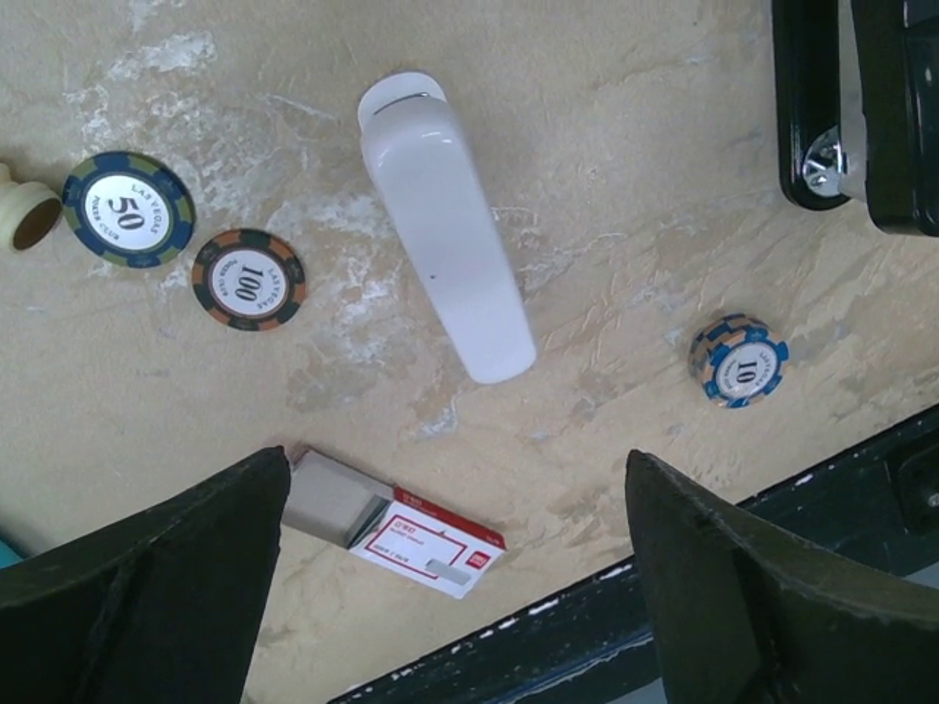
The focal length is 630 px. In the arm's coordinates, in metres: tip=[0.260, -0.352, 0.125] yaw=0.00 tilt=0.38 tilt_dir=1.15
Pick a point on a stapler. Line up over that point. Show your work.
Stapler: pixel (885, 62)
Where the gripper would land: (422, 283)
Offset right in the picture ~ 0.133 m
Offset up in the picture ~ 0.083 m
Picture right, in the arm's axes = (cos(yaw), sin(yaw)) = (cos(0.00), sin(0.00)) = (1.000, 0.000)
Picture up, in the arm's axes = (-sin(yaw), cos(yaw)) = (0.000, 1.000)
Move = offset right * picture right + offset up * picture up = 0.133 * (1.000, 0.000) + 0.083 * (0.000, 1.000) = (0.133, 0.083) m
New position = tip + move = (0.260, -0.352) + (0.133, 0.083) = (0.393, -0.269) m
Distance to move = sqrt(0.133**2 + 0.083**2) = 0.157 m
Lined up before moving (within 0.02 m)? 0.157 >= 0.02, so no
